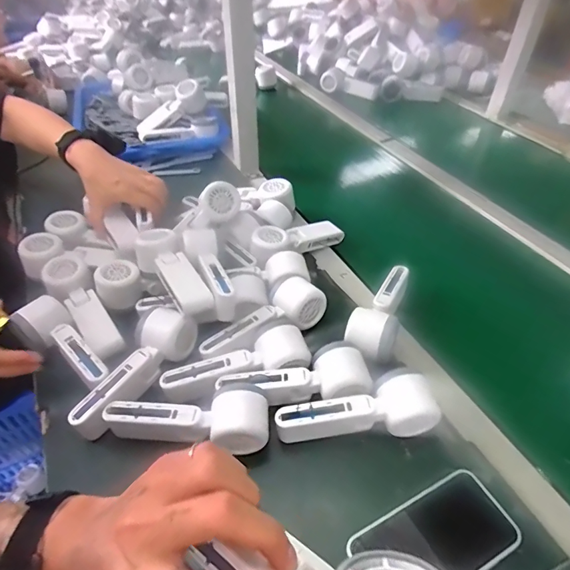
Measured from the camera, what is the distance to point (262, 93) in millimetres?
1205

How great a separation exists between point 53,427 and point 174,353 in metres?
0.148

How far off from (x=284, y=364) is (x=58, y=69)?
1109mm

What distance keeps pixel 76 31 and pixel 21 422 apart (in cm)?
112.6

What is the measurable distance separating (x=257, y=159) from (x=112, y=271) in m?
0.406

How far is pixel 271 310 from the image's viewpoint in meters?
0.525

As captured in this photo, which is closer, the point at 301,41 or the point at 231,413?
the point at 231,413

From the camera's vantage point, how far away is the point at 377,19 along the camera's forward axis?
49.00 inches

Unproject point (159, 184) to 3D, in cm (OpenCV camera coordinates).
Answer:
(-19.4, -15.6, 65.9)

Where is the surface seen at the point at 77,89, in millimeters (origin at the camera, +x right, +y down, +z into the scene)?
(-527, -498, 1081)

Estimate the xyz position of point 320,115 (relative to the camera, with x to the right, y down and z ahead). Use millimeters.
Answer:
(129, -623, 1560)

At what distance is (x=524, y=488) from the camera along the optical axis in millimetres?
423

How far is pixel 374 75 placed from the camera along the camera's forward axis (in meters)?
1.193

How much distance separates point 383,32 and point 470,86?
29.4 centimetres

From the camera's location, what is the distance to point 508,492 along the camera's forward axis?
405mm

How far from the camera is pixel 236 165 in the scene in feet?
2.819

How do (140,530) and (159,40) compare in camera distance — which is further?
(159,40)

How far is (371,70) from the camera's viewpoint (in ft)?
3.940

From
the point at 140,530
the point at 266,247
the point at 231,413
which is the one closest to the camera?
the point at 140,530

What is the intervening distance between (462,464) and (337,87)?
3.501 feet

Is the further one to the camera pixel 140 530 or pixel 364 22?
pixel 364 22

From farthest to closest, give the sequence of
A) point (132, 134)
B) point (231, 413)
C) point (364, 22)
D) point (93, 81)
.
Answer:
point (364, 22) → point (93, 81) → point (132, 134) → point (231, 413)

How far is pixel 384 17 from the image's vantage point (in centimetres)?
124.1
